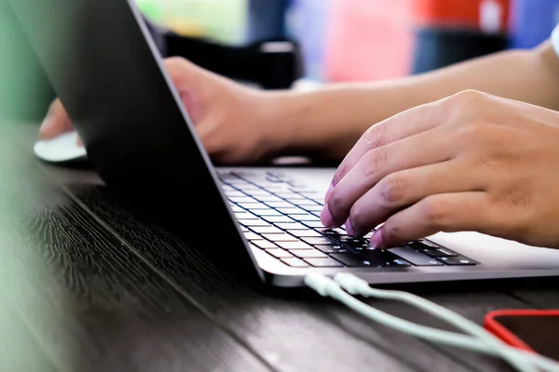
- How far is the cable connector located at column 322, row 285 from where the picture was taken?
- 527 millimeters
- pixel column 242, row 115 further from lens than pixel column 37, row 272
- yes
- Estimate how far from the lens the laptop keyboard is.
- 622 millimeters
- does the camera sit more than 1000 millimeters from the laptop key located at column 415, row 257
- no
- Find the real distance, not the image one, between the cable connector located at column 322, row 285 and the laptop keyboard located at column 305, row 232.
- 98 millimeters
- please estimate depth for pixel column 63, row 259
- 578 millimeters
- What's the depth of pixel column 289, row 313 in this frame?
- 520 millimeters
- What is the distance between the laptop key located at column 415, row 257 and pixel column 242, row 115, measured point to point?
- 338 millimeters
